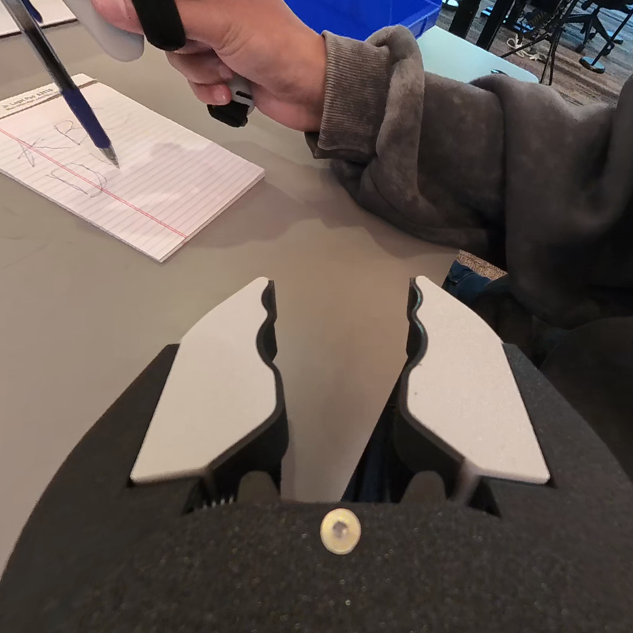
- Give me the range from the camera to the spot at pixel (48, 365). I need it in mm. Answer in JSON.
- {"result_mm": 199}
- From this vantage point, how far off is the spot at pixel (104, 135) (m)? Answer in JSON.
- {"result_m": 0.247}
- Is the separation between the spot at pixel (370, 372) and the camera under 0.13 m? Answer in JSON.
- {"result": false}
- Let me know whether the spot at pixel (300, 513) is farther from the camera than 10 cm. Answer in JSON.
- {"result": false}
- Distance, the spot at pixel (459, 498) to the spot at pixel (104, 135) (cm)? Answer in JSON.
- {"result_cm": 30.7}
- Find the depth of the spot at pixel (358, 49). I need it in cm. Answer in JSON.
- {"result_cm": 22.6}
